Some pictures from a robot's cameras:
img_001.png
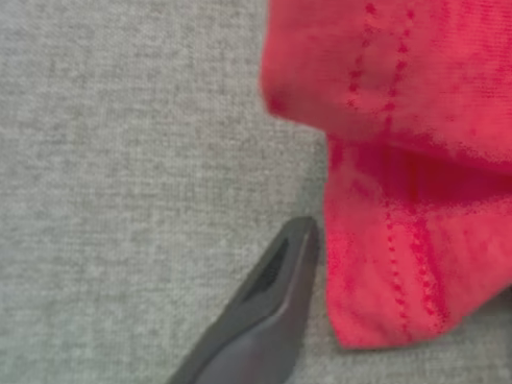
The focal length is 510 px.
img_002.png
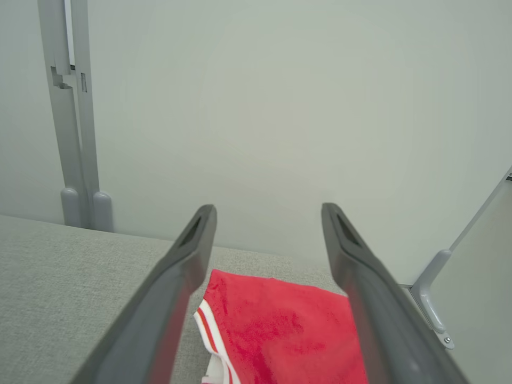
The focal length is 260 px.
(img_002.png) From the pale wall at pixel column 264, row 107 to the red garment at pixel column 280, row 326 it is 0.428 m.
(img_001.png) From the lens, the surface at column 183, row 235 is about 0.098 m away.
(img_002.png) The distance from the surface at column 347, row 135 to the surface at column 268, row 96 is 0.197 m.
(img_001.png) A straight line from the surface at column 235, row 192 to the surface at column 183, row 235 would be 0.012 m long.
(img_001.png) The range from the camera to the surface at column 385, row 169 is 0.088 m.
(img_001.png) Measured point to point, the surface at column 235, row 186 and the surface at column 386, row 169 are 0.030 m apart.
